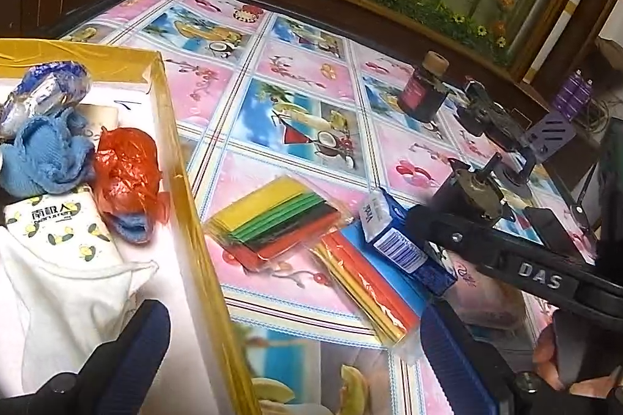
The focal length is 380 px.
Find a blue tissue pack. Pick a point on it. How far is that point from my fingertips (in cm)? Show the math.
Where the fingertips would meet: at (295, 299), depth: about 13.1 cm
Blue tissue pack: at (381, 213), depth: about 23.1 cm
Ahead = object depth - fingertip depth = 23.1 - 13.1 = 10.0 cm
Right of the fingertips: about 5.3 cm
Down from the fingertips: about -2.7 cm
Total distance = sqrt(ahead^2 + right^2 + down^2) = sqrt(10.0^2 + 5.3^2 + (-2.7)^2) = 11.6 cm
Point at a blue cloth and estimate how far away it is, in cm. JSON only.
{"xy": [47, 158], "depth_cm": 15.9}
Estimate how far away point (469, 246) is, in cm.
18.0
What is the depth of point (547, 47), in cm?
133.9
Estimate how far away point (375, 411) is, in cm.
18.2
